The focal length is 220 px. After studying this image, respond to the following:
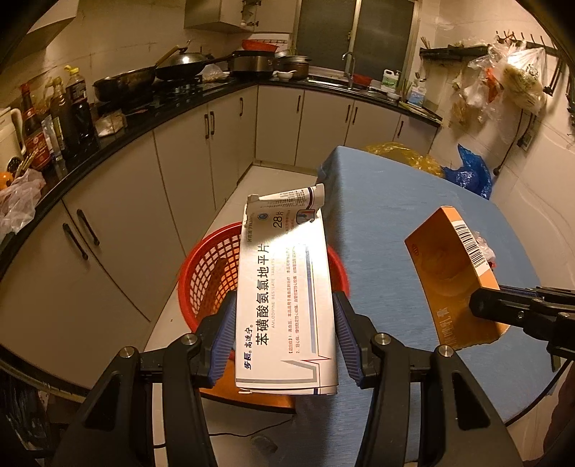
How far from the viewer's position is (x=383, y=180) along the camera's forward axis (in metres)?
0.49

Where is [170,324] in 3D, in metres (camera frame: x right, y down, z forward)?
(-0.535, 0.389, 0.874)

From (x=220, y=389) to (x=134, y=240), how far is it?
58.4cm

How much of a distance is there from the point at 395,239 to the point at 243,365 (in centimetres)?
33.2

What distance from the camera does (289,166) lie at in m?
1.85

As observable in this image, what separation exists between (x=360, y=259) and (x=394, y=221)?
0.14 meters

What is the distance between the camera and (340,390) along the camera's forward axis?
0.594ft

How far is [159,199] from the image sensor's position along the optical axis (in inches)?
29.18

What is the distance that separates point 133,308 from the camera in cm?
67.3

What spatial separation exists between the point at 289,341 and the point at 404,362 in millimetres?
57

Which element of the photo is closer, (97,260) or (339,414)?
(339,414)

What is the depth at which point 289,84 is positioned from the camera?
4.408 ft

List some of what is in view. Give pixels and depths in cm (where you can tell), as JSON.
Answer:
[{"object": "orange box", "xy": [452, 280], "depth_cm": 12.0}, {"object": "cluttered counter", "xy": [107, 119]}, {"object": "blue table", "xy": [387, 215], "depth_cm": 39.3}, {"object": "red mesh basket", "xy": [205, 273]}, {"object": "white medicine box", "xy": [287, 297], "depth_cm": 11.4}]

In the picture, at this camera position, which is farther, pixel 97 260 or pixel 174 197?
pixel 174 197

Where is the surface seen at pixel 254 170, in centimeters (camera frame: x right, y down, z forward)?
(-27.3, -60.3, 183.7)

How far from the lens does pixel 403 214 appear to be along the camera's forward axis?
40.2 cm

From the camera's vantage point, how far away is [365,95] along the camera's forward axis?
52.37 inches

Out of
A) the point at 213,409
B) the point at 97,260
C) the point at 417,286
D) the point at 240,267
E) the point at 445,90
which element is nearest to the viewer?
the point at 240,267
